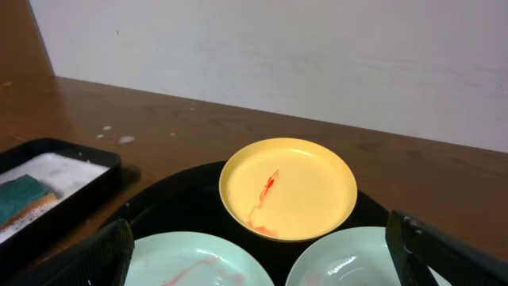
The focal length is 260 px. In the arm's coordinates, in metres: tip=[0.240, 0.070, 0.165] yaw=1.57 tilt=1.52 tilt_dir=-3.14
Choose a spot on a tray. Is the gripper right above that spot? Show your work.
Tray: at (171, 207)
Going straight down, the gripper lands: below the image
Error right in the image ≈ -0.105 m
Error up in the image ≈ 0.194 m
Image right, in the arm's axes = (cos(yaw), sin(yaw)) = (cos(1.57), sin(1.57)) = (0.001, 1.000)
Image up, in the arm's axes = (-sin(yaw), cos(yaw)) = (-1.000, 0.001)
Move = error right × image right + error up × image up = -0.105 × (0.001, 1.000) + 0.194 × (-1.000, 0.001) = (-0.194, -0.105) m
New position = tip + move = (0.240, 0.070) + (-0.194, -0.105) = (0.046, -0.035) m
Distance to move = √((-0.194)² + (-0.105)²) = 0.221 m
Lined up (within 0.02 m)? 0.221 ≥ 0.02, so no
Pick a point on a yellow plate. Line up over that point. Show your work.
Yellow plate: at (288, 188)
Going straight down, the gripper lands: below the image
Error right in the image ≈ 0.051 m
Error up in the image ≈ 0.219 m
Image right, in the arm's axes = (cos(yaw), sin(yaw)) = (cos(1.57), sin(1.57)) = (0.001, 1.000)
Image up, in the arm's axes = (-sin(yaw), cos(yaw)) = (-1.000, 0.001)
Move = error right × image right + error up × image up = 0.051 × (0.001, 1.000) + 0.219 × (-1.000, 0.001) = (-0.219, 0.051) m
New position = tip + move = (0.240, 0.070) + (-0.219, 0.051) = (0.021, 0.121) m
Distance to move = √((-0.219)² + 0.051²) = 0.225 m
Lined up before the move (within 0.02 m)? 0.225 ≥ 0.02, so no
